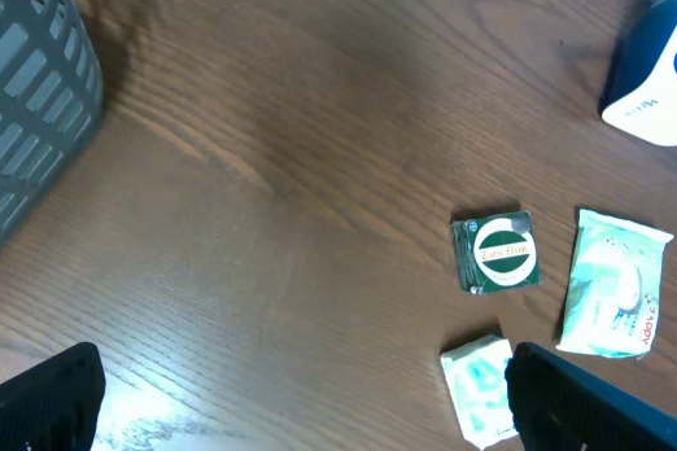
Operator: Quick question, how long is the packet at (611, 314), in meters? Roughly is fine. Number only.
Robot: 0.13
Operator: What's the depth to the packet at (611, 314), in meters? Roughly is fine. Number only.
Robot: 0.35
